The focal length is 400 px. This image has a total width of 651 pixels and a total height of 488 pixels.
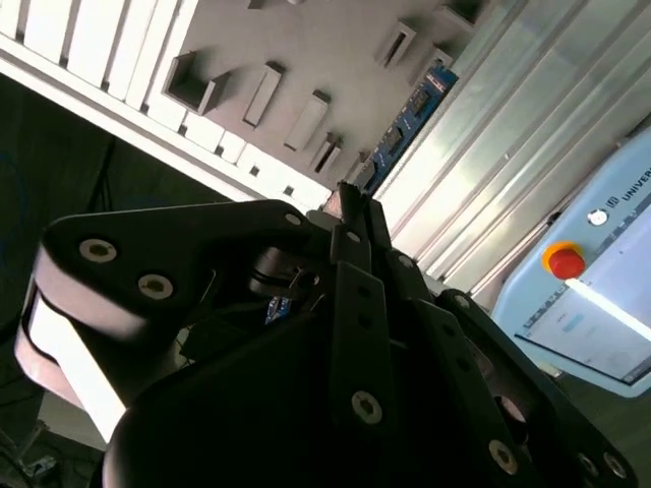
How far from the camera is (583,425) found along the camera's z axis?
3.67 inches

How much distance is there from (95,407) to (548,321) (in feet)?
1.53

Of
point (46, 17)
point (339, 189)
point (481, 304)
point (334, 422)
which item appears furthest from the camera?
point (481, 304)

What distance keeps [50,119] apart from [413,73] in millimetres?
1320

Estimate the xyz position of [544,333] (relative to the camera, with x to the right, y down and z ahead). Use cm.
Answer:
(24.6, 10.4, 44.6)

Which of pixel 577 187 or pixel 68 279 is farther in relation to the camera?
pixel 577 187

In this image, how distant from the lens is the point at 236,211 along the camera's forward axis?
106 millimetres

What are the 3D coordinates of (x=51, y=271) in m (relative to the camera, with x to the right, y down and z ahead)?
(-0.048, 0.005, 0.070)

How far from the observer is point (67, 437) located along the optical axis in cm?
205.1

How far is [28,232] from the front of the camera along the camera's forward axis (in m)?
1.49

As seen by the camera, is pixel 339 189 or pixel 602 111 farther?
pixel 602 111

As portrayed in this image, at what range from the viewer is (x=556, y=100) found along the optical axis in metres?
0.35

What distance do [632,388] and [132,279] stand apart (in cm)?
60.1

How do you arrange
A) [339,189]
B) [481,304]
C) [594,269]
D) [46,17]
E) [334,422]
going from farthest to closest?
1. [481,304]
2. [594,269]
3. [46,17]
4. [339,189]
5. [334,422]

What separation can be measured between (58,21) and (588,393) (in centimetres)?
207.2

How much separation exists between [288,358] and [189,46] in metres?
0.35

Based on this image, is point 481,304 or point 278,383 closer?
point 278,383

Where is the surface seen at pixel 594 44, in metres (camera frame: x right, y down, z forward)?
(0.221, -0.160, 0.325)

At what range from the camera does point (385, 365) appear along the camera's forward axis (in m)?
0.08

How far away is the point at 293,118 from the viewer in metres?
0.37

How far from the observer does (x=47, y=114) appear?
4.065 ft

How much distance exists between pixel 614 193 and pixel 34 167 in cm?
159.3

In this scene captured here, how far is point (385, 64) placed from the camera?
0.34 m
